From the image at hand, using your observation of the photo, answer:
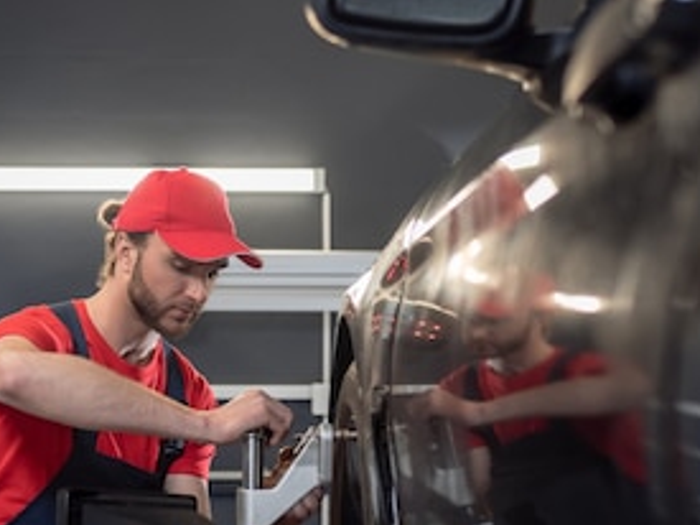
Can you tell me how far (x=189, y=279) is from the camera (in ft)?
8.15

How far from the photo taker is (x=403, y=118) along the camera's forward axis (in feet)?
15.1

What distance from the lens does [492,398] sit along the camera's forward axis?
1040mm

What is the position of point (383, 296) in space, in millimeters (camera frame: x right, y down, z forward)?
(46, 49, 1746)

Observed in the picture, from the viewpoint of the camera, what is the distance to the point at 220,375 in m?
4.46

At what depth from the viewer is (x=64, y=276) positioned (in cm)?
446

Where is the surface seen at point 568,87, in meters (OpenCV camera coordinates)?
(0.15, -0.12, 0.88)

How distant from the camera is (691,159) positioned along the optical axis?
2.20 ft

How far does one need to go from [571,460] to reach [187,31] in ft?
12.9

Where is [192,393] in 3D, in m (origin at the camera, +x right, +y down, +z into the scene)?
(-0.36, 0.30, 2.83)

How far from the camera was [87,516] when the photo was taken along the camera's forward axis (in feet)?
6.46

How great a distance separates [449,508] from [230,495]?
334cm

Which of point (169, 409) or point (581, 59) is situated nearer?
point (581, 59)

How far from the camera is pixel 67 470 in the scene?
2.49 meters

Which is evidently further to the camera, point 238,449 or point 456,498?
point 238,449

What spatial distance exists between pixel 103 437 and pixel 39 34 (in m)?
2.40

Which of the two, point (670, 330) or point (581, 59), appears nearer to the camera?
point (670, 330)

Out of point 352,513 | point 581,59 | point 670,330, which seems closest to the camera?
point 670,330

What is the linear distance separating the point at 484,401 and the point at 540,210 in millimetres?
208

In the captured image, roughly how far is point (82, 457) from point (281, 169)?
2.13 metres

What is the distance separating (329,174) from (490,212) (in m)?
3.45

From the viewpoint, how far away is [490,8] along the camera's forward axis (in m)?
0.94

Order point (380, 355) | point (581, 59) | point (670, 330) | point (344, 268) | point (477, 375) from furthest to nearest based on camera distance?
point (344, 268) → point (380, 355) → point (477, 375) → point (581, 59) → point (670, 330)
